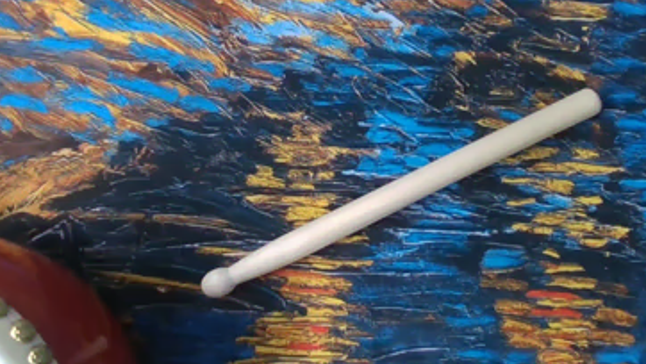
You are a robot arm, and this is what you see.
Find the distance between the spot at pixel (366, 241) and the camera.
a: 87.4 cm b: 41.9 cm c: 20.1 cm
b
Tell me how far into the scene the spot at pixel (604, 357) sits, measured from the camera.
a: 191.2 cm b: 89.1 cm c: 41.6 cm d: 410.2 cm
c
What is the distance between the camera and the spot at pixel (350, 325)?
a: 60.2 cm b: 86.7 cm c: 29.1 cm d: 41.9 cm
d
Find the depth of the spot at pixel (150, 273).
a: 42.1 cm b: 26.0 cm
a
